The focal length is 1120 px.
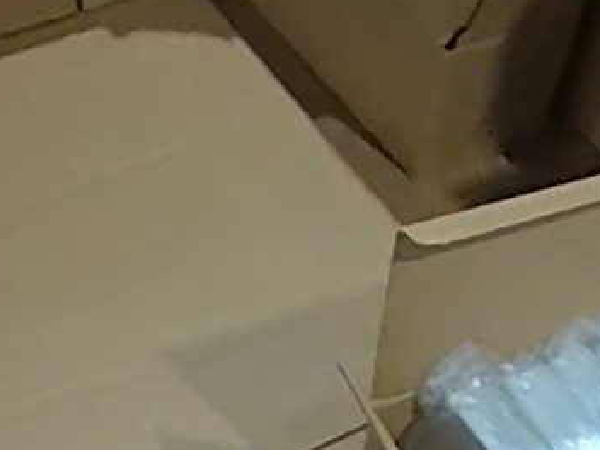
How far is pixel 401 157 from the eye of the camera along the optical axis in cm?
68.9

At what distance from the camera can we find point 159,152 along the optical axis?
66.6 centimetres

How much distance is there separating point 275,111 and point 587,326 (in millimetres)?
275

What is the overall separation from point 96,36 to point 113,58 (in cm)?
2.2

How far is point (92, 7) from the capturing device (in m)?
0.776

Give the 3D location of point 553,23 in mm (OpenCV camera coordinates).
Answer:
(133, -106, 610)

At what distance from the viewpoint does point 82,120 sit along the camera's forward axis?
67.0cm

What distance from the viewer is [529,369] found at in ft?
1.460

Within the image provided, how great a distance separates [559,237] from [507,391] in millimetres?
65

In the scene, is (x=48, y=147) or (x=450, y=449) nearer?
(x=450, y=449)

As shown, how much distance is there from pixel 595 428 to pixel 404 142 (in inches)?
11.14

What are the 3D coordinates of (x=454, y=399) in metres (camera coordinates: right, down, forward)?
(0.060, 0.068, 0.435)

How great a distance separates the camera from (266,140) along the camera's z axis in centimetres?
67.4

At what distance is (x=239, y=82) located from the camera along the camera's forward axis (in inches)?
26.89

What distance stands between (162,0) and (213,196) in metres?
0.161

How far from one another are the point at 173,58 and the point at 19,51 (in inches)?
3.76

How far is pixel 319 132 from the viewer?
68.0cm

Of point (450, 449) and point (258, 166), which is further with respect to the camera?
point (258, 166)

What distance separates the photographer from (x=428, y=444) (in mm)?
442

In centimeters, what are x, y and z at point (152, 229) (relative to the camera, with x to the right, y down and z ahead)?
(-9.0, 0.3, 68.1)
